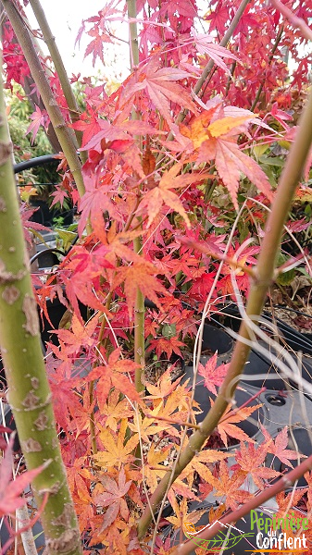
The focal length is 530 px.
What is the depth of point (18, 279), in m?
0.328
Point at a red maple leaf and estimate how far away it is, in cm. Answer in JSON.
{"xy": [158, 89], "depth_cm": 43.9}
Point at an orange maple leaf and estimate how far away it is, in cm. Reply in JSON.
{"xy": [226, 150], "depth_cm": 38.5}
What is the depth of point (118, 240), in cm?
39.4
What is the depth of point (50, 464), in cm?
35.9
